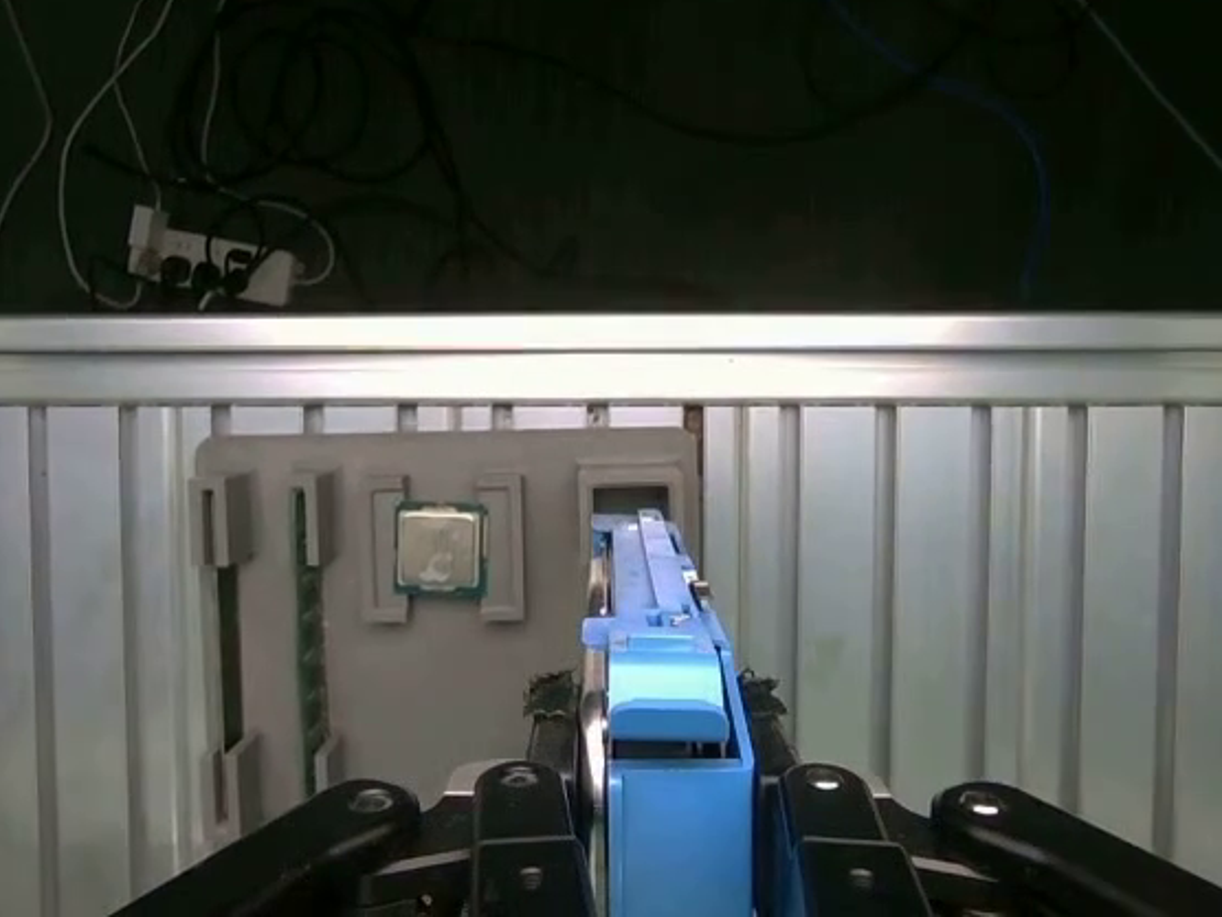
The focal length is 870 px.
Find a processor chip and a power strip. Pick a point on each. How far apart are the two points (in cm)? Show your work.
Processor chip: at (440, 533), depth ≈ 34.5 cm
Power strip: at (157, 245), depth ≈ 117.9 cm
Offset in the image plane ≈ 59.6 cm
Depth offset = 117.9 - 34.5 = 83.4 cm
Total distance = √(offset in the image plane² + depth offset²) = √(59.6² + 83.4²) = 102.5 cm
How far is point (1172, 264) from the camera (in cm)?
118.5
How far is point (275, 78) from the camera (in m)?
1.19
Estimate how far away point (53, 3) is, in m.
1.21
